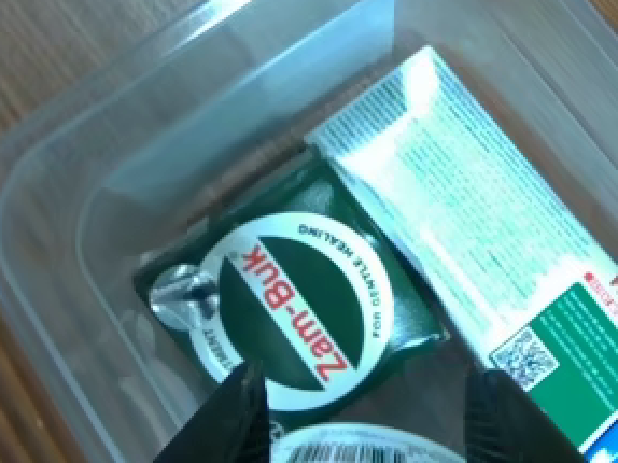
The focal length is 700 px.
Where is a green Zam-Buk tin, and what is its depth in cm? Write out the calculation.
Location: (281, 291)
Endpoints: (200, 366), (385, 239)
Size in pixels = √((385 − 200)² + (366 − 239)²) = 224 px
Actual size ≈ 6.0 cm
Depth = focal length × actual size ÷ size in pixels = 700 × 6.0 ÷ 224 = 18.8 cm
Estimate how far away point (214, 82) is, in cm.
24.6
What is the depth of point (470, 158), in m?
0.213
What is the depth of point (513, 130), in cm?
24.9
